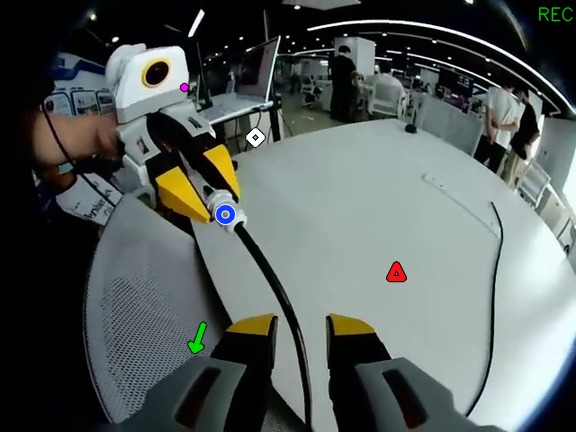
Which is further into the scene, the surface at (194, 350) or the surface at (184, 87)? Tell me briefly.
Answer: Looks like the surface at (194, 350).
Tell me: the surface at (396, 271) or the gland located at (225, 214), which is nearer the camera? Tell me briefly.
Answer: The gland located at (225, 214) is nearer.
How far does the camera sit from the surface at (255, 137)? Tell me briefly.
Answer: Depth: 1906 mm.
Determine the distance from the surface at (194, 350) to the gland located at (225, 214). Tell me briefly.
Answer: ~193 mm
